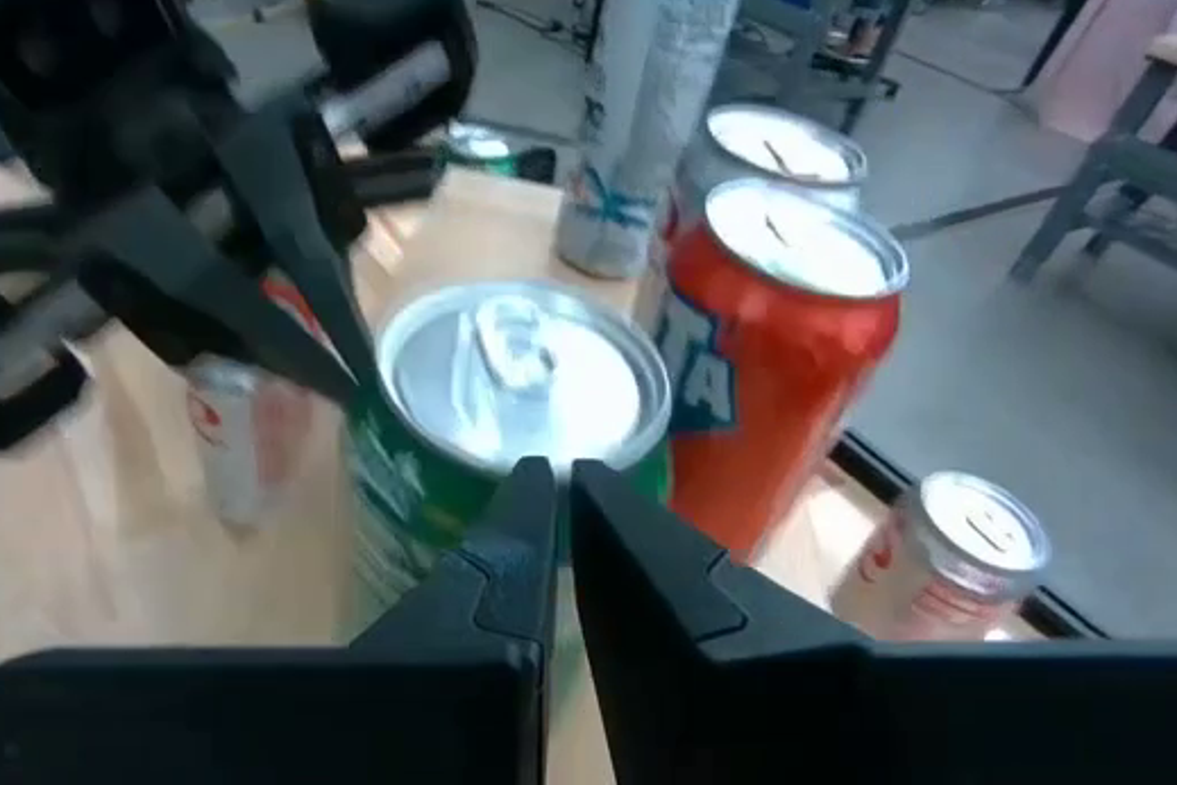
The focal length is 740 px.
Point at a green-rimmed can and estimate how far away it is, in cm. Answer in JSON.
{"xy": [525, 375], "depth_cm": 12.8}
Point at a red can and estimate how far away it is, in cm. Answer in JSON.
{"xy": [788, 266], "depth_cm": 18.3}
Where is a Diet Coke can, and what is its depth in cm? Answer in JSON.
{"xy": [953, 559], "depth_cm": 32.0}
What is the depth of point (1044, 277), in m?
2.652
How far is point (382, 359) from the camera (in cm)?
12.7
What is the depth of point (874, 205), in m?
2.932
